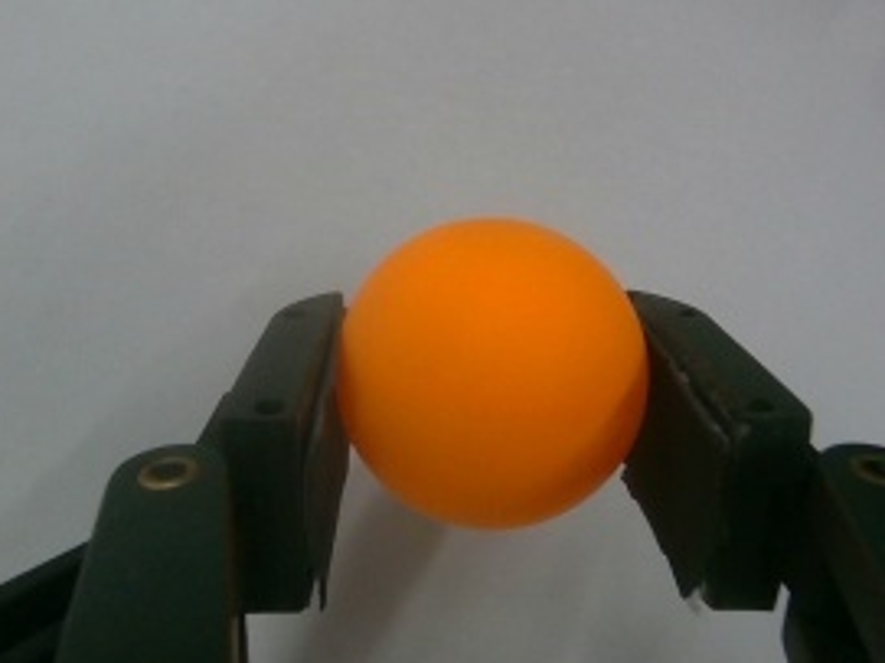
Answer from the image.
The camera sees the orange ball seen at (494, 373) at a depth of 0.068 m.
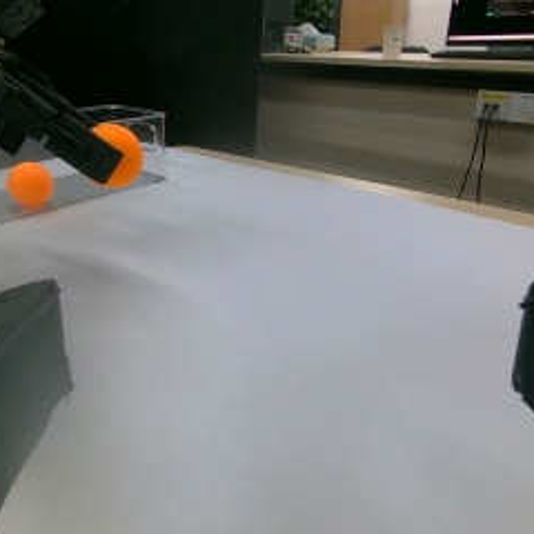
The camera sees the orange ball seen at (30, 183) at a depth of 0.419 m.
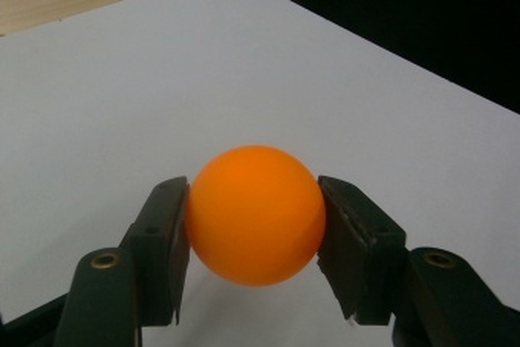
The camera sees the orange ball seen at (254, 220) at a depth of 0.070 m.
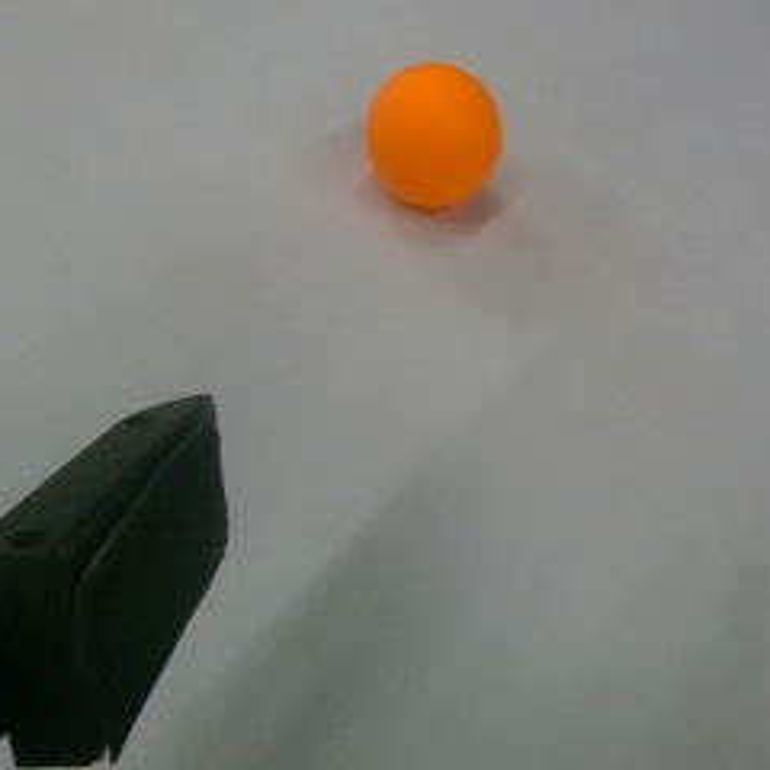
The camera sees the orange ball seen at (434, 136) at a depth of 0.188 m.
